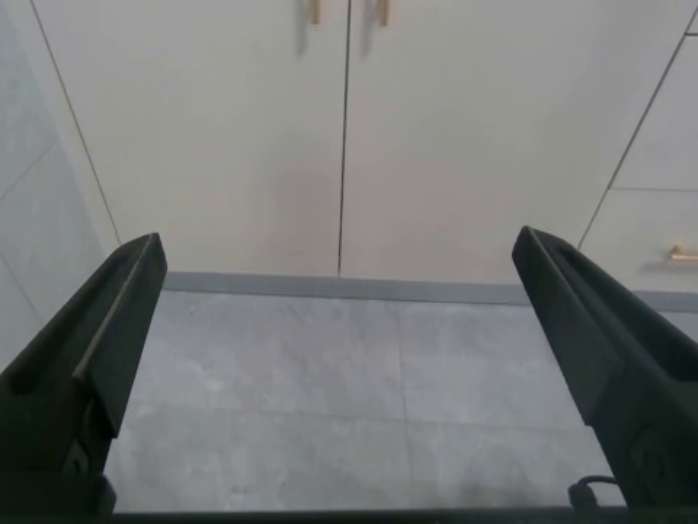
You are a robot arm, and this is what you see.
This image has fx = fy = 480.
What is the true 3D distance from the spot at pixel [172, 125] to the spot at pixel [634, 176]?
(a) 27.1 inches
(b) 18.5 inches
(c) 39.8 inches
(a) 27.1 inches
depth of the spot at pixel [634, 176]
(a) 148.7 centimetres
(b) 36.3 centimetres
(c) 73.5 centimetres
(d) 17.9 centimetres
(c) 73.5 centimetres
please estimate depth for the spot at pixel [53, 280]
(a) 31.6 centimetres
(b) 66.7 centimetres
(b) 66.7 centimetres
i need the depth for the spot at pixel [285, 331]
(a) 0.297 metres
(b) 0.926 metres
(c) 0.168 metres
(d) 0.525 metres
(b) 0.926 metres
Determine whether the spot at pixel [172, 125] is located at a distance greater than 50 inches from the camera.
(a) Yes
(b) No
(b) No
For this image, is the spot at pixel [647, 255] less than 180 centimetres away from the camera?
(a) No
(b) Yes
(b) Yes
